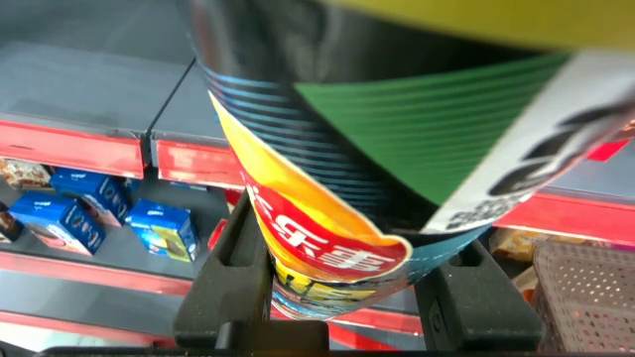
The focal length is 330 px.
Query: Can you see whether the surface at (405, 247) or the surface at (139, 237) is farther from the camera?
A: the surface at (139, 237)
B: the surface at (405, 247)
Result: A
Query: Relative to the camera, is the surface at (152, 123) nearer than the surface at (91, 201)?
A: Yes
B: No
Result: A
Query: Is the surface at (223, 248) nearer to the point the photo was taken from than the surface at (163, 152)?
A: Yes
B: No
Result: A
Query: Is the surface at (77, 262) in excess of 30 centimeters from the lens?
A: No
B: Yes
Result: B
